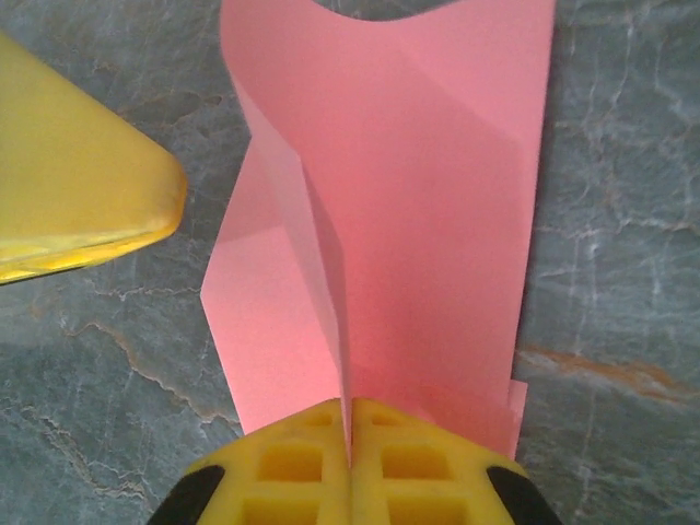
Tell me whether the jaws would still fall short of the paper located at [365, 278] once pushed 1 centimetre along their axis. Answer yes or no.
Yes
